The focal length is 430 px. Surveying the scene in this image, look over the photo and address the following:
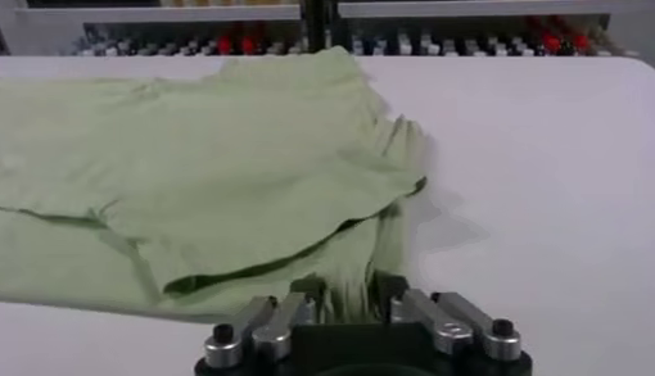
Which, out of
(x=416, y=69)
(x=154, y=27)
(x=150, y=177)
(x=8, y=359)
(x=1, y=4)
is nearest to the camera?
(x=8, y=359)

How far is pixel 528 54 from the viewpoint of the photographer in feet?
3.970

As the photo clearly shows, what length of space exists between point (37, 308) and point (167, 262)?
0.238 feet

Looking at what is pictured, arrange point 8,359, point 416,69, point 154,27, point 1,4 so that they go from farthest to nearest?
point 154,27, point 1,4, point 416,69, point 8,359

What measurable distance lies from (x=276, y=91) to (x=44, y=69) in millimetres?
337

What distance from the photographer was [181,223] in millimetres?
284

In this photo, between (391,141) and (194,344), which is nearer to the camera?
(194,344)

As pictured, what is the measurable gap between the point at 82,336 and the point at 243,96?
1.002ft

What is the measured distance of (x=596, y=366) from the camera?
192mm

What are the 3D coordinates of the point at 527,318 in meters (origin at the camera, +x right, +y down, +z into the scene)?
(0.103, 0.068, 0.216)

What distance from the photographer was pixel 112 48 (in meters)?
1.402

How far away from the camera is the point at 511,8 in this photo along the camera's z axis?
3.755 ft

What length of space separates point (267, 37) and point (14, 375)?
1378mm

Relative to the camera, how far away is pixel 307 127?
0.400 metres

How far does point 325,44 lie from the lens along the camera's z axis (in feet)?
3.931

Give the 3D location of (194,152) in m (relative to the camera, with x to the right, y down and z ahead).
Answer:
(-0.114, -0.031, 0.370)

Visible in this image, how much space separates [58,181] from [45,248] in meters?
0.082

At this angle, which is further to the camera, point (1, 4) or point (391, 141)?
point (1, 4)

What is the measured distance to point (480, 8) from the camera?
1155 mm

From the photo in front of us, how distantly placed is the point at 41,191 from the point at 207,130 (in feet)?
0.468

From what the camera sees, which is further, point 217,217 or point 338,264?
point 217,217

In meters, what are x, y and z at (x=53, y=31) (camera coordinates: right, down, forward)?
(-0.944, -0.538, 1.487)

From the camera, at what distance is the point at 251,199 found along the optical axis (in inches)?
12.00
